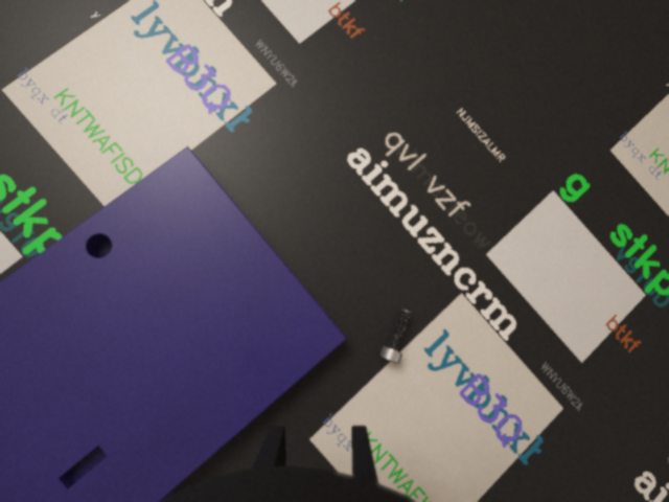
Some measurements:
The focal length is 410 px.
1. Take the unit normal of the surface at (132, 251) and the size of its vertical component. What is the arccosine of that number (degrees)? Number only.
0
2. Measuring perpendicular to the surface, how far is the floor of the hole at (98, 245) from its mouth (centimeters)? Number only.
1
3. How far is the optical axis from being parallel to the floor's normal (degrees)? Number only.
8
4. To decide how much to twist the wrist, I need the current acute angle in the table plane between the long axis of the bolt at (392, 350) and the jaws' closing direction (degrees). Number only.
68
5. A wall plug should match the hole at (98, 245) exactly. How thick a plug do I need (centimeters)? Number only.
1
